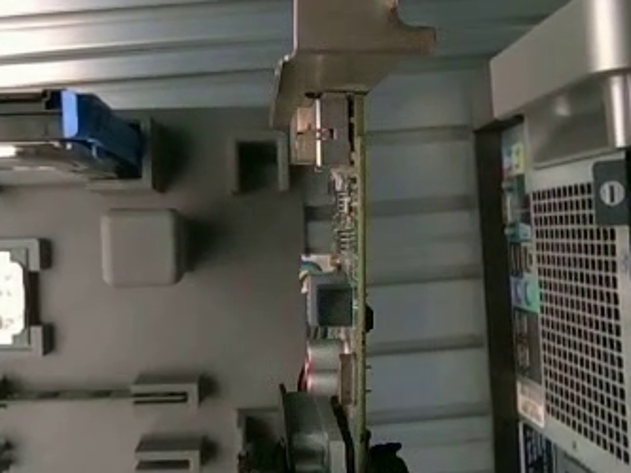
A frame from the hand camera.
Can you tell me whether the open computer case at (605, 277) or the holder at (103, 333) is closer to the camera? Reply in plain English. Answer: The open computer case, I think.
If I'm looking through this camera, how far away is pixel (317, 462)? Give it in cm. A rough figure will do. Reply in plain English. Answer: 14 cm.
Tell me the distance from the viewpoint to pixel (442, 27). Give it in cm. A rough figure will do. Reply in plain English. Answer: Close to 43 cm.
Quick one: depth of pixel (133, 347)? Give it in cm. A rough figure will do. Reply in plain English. Answer: That's 41 cm.
